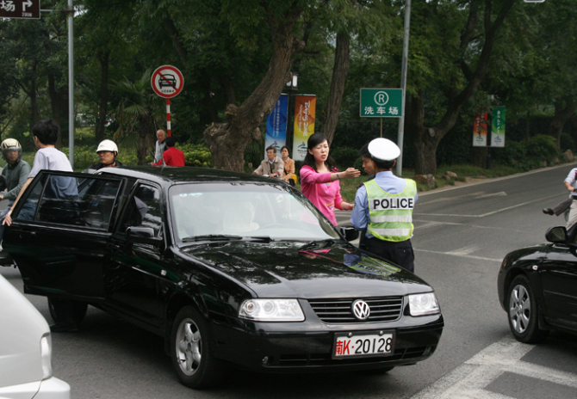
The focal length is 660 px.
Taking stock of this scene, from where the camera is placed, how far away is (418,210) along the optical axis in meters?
18.8

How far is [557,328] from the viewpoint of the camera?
18.7 ft

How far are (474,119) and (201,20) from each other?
1758 cm

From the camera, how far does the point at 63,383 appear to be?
9.21 feet

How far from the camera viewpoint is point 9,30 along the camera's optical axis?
4662 cm

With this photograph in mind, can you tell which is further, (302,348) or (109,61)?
(109,61)

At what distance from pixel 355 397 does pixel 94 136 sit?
56655 millimetres

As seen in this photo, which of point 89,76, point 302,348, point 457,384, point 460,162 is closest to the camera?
point 302,348

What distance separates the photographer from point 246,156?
2558cm

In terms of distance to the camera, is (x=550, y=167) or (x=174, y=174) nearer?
(x=174, y=174)

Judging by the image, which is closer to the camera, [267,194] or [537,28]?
[267,194]

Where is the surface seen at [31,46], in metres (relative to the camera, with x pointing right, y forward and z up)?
(-17.71, 45.69, 10.53)

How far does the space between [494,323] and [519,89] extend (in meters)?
26.1

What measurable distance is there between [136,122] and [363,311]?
2101 cm

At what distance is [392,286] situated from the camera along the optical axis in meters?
4.50

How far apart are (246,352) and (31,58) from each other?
46.9m

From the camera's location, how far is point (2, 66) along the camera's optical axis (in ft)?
163

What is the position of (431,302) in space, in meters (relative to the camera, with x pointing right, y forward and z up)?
(1.01, 4.68, -0.73)

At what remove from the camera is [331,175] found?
21.2ft

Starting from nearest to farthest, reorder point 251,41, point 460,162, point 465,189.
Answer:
point 251,41 < point 465,189 < point 460,162

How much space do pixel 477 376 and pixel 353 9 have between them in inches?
529

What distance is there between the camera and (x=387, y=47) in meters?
22.4

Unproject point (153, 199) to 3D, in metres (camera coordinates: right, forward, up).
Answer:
(-1.09, 5.34, 0.00)
